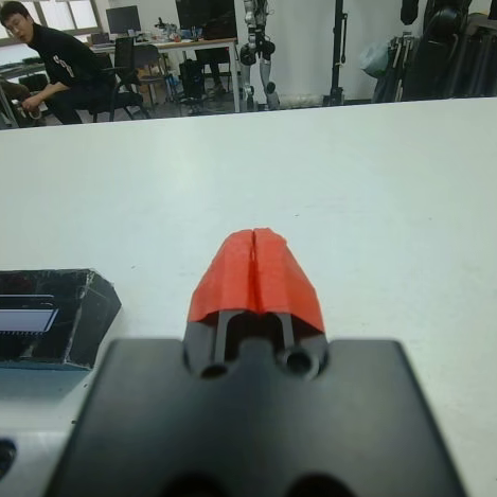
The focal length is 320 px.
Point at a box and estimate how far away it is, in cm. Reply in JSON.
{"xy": [6, 319], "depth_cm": 17.0}
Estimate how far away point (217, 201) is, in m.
0.316
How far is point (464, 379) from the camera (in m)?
0.146
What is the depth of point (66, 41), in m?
2.074
